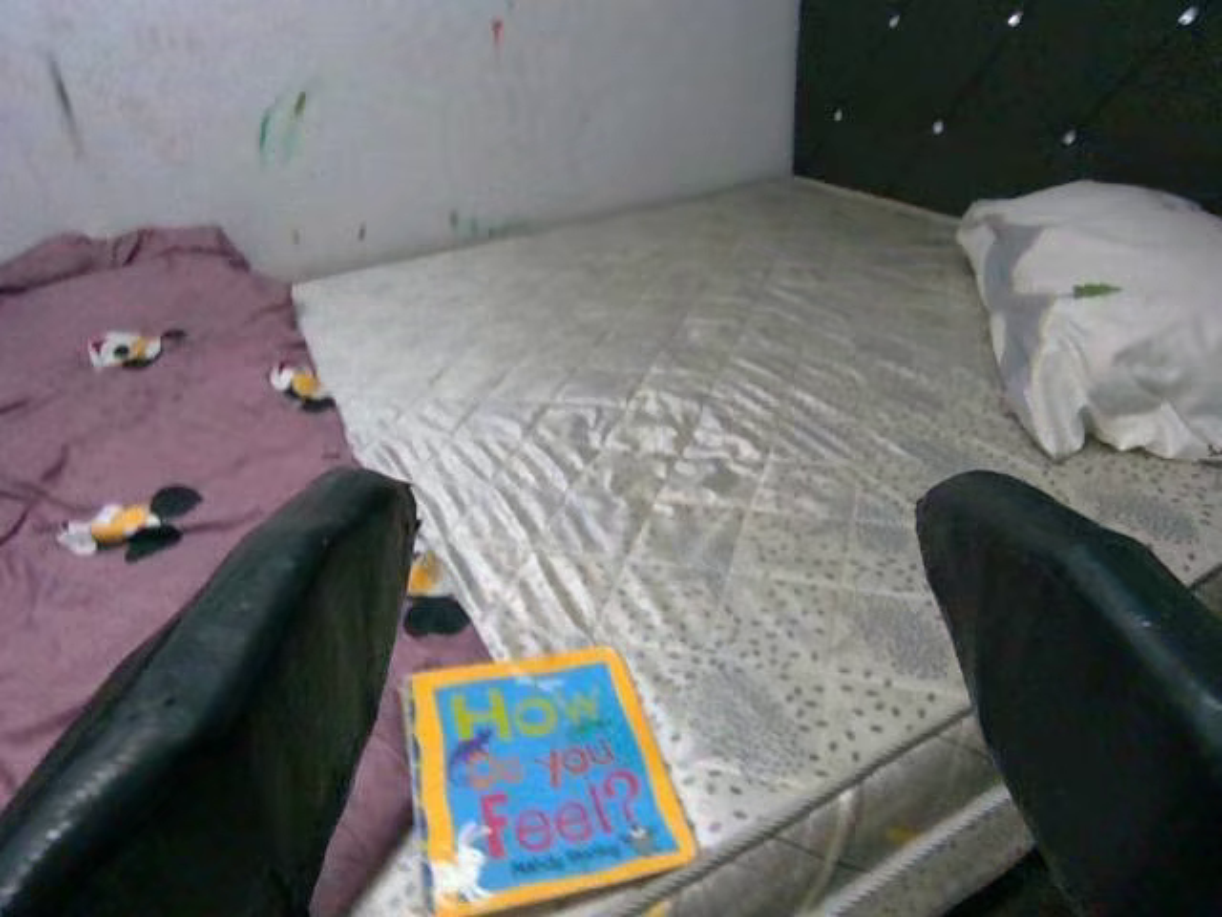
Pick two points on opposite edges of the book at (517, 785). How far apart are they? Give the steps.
True size ≈ 15.9 cm
Edge pixels: (417, 799), (663, 765)
Size in pixels = √((663 - 417)² + (799 - 765)²) = 248 px
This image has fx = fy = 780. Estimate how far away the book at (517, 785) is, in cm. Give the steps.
Depth = focal length × true size / size in pixels = 780 × 15.9 / 248 = 50.0 cm
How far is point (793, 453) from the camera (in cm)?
83.2
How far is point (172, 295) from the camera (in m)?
1.191
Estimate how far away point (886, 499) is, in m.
0.754
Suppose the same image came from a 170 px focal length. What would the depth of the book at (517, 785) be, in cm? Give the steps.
Depth = focal length × true size / size in pixels = 170 × 15.9 / 248 = 10.9 cm
